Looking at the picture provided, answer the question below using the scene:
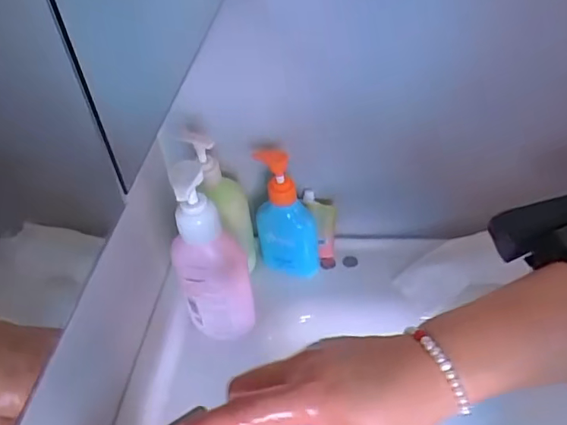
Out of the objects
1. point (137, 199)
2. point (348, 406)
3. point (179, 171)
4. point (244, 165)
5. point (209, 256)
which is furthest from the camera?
point (244, 165)

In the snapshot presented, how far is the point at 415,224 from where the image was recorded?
26.36 inches

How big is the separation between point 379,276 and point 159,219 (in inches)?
10.63

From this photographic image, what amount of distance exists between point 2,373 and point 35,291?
0.37 metres

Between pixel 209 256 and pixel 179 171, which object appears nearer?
pixel 179 171

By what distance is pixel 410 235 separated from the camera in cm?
66.8

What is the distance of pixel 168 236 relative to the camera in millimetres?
578

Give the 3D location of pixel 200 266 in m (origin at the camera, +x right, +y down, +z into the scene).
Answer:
(-0.079, 0.052, 0.493)

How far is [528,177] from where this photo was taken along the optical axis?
0.64 meters

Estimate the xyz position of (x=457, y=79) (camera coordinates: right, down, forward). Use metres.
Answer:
(0.187, -0.143, 0.554)

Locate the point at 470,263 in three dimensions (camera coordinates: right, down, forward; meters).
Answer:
(0.219, 0.060, 0.603)

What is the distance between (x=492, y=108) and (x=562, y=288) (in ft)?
1.09

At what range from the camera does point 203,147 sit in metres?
0.52

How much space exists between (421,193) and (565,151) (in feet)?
0.57

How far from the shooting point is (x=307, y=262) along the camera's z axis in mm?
622

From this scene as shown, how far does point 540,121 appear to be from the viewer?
1.982 ft

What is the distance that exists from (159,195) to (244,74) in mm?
184

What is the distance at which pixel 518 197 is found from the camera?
65.6cm

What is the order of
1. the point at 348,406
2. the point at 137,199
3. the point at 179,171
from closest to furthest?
the point at 348,406 < the point at 179,171 < the point at 137,199

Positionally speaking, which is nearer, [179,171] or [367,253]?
[179,171]

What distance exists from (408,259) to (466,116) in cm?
18.6

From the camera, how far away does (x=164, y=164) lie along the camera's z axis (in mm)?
555

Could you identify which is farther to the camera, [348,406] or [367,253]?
[367,253]
